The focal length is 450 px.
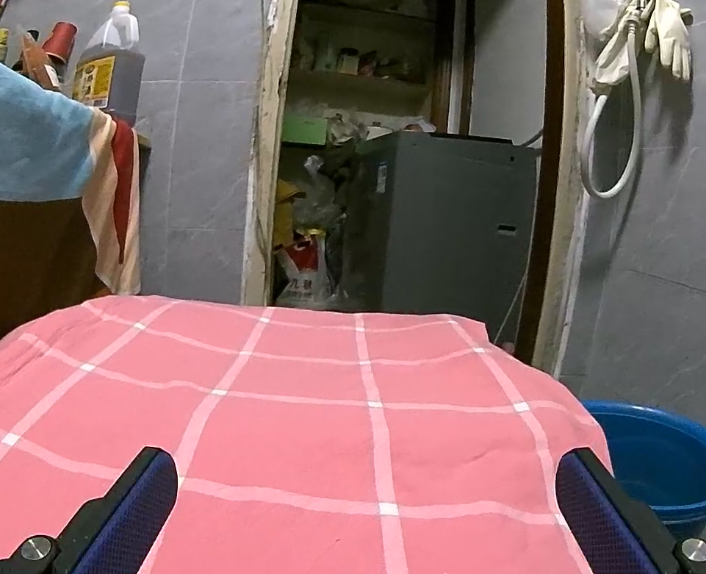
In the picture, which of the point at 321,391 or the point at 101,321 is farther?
the point at 101,321

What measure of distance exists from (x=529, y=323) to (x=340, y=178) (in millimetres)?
999

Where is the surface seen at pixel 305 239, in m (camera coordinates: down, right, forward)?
(-0.188, -0.187, 1.789)

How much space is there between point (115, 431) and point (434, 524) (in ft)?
0.60

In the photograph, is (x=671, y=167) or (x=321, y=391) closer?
(x=321, y=391)

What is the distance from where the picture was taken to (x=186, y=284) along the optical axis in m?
0.86

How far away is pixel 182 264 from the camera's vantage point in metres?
0.85

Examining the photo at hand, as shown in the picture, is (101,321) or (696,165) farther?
(696,165)

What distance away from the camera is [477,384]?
336 millimetres

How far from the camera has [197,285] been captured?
86.4 cm

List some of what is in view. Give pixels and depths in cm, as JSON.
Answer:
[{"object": "pink cloth", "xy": [301, 452], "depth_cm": 23.4}]

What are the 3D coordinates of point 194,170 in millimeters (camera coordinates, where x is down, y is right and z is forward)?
(-230, -307, 820)

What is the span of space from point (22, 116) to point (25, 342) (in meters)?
0.20

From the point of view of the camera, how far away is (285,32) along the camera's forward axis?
80.6 centimetres

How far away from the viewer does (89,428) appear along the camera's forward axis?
0.729 ft

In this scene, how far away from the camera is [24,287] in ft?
1.22

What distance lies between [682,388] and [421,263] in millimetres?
802

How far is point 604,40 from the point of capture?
0.81 m
